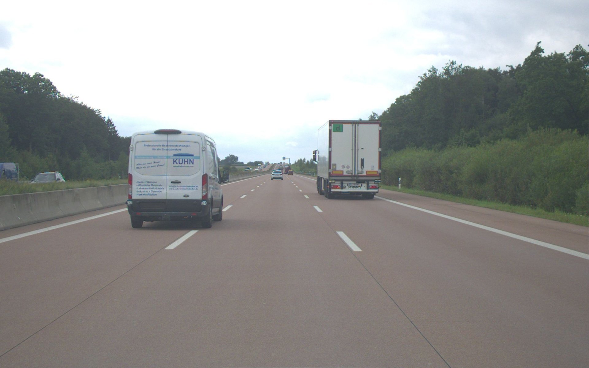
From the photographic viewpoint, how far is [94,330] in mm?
9857

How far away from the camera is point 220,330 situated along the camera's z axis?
9.83 meters

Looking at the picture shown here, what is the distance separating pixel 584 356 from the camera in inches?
338

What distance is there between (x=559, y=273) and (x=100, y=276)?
666 centimetres

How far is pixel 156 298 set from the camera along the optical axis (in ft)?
40.0

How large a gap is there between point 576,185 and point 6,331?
39.3 m

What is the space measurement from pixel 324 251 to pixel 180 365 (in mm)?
11096

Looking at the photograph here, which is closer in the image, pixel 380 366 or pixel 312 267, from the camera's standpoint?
pixel 380 366

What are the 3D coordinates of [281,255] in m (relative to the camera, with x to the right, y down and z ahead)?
(-0.19, 1.30, 18.17)

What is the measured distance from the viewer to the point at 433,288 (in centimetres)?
1335

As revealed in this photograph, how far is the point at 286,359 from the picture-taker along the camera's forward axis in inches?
332

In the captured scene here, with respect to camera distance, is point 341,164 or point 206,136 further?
point 341,164

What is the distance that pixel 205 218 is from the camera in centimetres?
2360

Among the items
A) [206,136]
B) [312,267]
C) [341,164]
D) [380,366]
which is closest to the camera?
[380,366]

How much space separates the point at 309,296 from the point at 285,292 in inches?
15.5

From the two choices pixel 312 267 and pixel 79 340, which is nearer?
pixel 79 340

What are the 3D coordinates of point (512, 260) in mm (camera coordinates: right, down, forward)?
(3679, 1329, 17608)

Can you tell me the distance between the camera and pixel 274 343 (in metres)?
9.12

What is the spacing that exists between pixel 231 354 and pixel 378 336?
1594 mm

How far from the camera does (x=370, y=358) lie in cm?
848

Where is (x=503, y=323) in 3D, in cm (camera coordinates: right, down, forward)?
(208, 141, 1036)

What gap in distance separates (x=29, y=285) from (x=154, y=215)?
999 centimetres

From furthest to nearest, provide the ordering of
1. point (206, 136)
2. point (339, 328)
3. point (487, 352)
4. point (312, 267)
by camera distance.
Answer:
point (206, 136) → point (312, 267) → point (339, 328) → point (487, 352)
